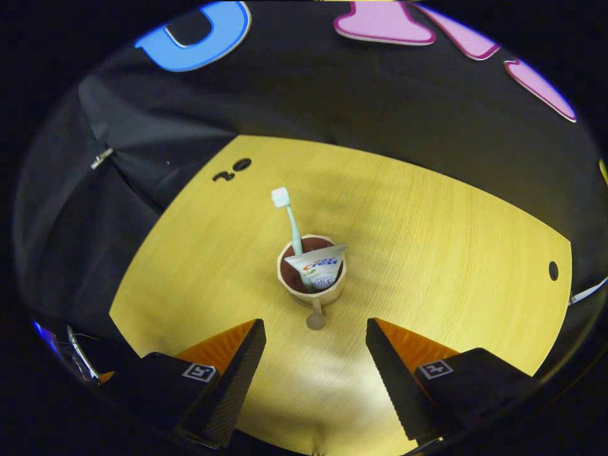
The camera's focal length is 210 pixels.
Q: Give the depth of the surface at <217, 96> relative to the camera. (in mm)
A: 352
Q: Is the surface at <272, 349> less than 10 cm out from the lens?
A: Nope
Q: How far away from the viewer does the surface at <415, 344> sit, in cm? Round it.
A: 9
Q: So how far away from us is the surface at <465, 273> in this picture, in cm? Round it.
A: 26
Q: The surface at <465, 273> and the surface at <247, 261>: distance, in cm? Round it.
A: 38
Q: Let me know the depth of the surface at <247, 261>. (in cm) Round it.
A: 35
